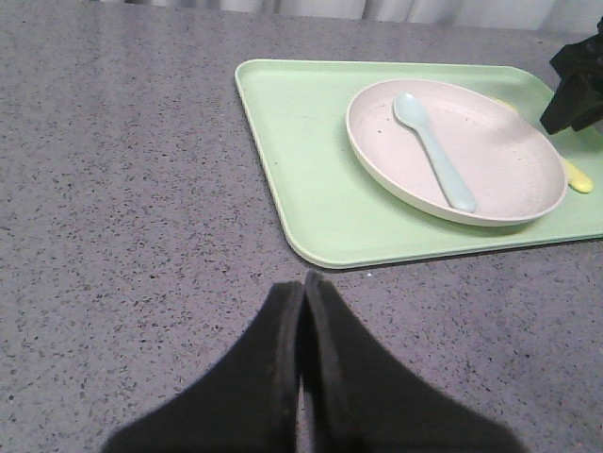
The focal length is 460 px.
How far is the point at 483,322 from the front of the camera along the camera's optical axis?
0.31m

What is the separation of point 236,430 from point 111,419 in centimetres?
20.5

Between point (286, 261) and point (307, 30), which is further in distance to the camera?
point (307, 30)

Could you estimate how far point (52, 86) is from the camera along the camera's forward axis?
407 mm

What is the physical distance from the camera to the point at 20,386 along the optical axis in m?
0.23

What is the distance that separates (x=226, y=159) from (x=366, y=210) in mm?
122

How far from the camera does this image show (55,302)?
0.27 m

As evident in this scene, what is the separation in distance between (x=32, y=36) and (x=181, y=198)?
0.26 meters

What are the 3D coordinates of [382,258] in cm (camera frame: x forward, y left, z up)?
(32.2, -5.6, -3.7)

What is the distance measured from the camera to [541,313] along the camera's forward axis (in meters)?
0.33

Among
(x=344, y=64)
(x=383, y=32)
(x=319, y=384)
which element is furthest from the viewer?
(x=383, y=32)

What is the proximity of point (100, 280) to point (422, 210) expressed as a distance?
243mm

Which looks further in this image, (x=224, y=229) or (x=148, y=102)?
(x=148, y=102)

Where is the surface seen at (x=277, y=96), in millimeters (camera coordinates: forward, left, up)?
(457, 24, 107)

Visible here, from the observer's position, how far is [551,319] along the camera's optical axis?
1.068 feet

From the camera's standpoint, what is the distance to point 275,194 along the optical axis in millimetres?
341

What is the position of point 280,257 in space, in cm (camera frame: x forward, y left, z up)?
(32.0, 1.5, -3.6)

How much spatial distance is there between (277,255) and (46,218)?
15.4 cm

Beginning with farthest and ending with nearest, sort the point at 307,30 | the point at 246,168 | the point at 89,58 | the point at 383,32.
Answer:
the point at 383,32, the point at 307,30, the point at 89,58, the point at 246,168

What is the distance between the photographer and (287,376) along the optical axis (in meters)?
0.08

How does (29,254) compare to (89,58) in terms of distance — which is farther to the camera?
(89,58)

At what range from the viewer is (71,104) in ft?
1.29

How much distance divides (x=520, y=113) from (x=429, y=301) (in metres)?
0.31
